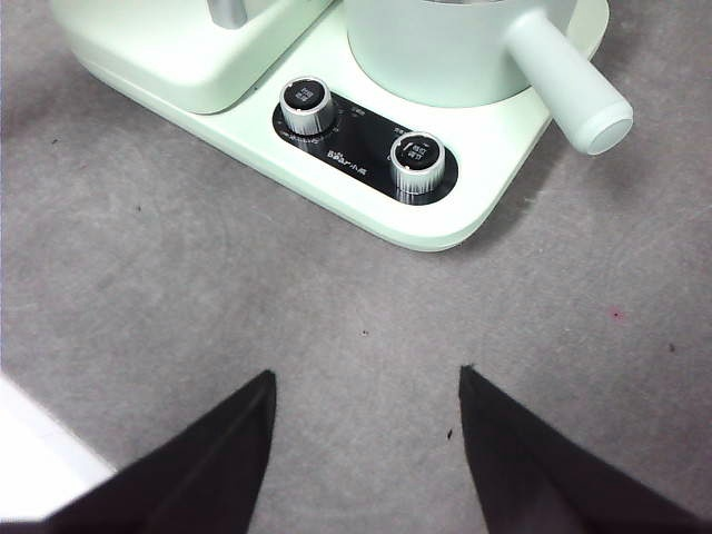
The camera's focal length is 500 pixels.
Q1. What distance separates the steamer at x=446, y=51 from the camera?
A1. 29.5 centimeters

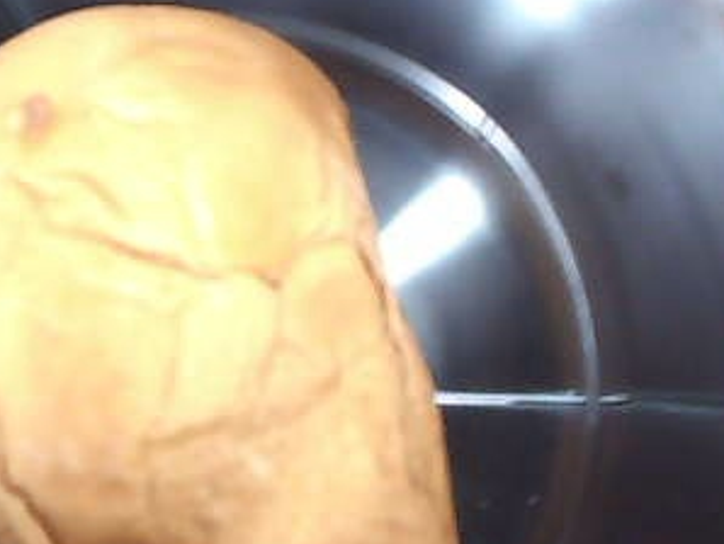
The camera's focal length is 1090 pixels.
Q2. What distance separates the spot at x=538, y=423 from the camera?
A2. 17.1 centimeters

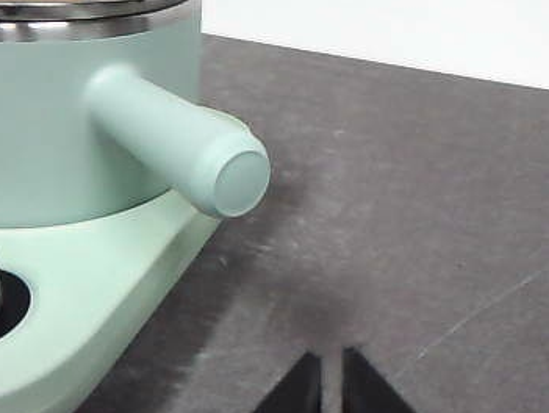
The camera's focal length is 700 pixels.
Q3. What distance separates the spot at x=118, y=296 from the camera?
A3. 26.9 centimeters

